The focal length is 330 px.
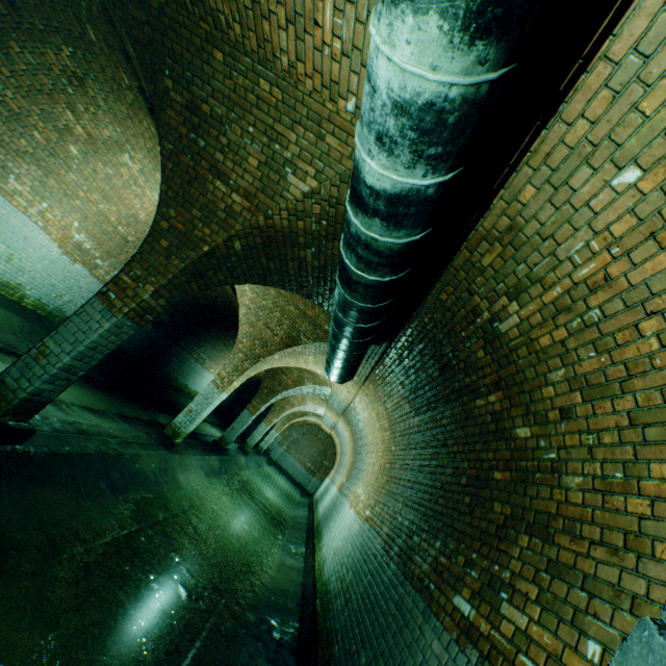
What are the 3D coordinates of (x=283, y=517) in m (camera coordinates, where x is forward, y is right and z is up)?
(13.49, -2.00, -7.48)

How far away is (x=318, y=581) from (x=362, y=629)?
3.68m

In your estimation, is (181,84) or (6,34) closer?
(181,84)

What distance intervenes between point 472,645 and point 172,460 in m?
7.47

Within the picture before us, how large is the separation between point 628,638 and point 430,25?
2384 mm

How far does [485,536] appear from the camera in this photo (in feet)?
9.80

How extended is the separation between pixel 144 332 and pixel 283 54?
1219 cm

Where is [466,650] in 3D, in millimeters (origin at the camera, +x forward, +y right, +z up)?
(2385, 958, -2277)

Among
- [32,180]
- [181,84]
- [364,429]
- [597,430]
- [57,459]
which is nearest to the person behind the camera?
[597,430]

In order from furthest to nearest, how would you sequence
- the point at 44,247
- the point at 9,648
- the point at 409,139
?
the point at 44,247, the point at 9,648, the point at 409,139

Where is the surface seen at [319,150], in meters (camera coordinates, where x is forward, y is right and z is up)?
(3.23, -0.13, 1.77)

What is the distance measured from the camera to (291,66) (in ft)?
9.38

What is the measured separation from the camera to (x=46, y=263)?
26.6 feet

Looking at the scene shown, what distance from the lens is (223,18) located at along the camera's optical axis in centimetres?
297

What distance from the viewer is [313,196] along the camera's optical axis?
3.58 meters

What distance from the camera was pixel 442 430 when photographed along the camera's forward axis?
473 centimetres

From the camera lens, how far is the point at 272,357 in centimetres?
894

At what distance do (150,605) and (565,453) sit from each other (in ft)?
16.4

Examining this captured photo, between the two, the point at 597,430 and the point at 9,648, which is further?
the point at 9,648

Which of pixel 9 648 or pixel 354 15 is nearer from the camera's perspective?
pixel 354 15

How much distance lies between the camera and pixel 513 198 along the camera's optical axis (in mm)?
2395

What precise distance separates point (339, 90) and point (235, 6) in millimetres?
1153

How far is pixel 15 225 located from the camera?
7.05m
